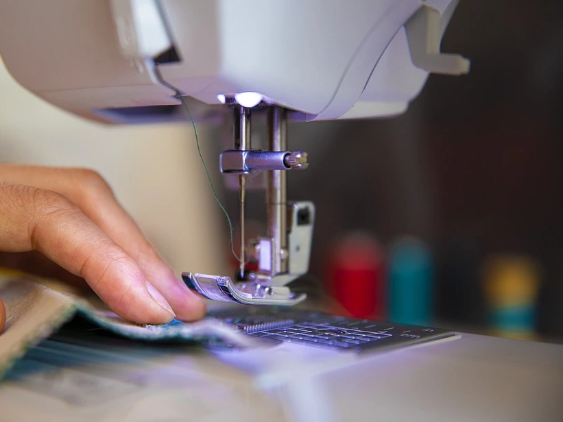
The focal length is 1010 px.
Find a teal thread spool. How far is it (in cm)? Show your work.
Pixel: (410, 282)
Opposite edges: (409, 237), (411, 324)
Size in pixels = sqrt((411 - 409)**2 + (324 - 237)**2) = 87 px
Real size ~ 4.7 cm
Depth = focal length * real size / size in pixels = 1010 * 4.7 / 87 = 54.6 cm
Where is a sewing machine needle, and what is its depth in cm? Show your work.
Pixel: (243, 223)
Opposite edges: (241, 174), (241, 278)
Size in pixels = 278 - 174 = 104 px
Real size ~ 2.9 cm
Depth = focal length * real size / size in pixels = 1010 * 2.9 / 104 = 28.2 cm
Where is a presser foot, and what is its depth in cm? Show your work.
Pixel: (240, 291)
Opposite edges: (184, 281), (306, 298)
Size in pixels = sqrt((306 - 184)**2 + (298 - 281)**2) = 123 px
Real size ~ 3.2 cm
Depth = focal length * real size / size in pixels = 1010 * 3.2 / 123 = 26.3 cm
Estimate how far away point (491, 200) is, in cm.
52.7
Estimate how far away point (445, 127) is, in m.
0.548
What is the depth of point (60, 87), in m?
0.288
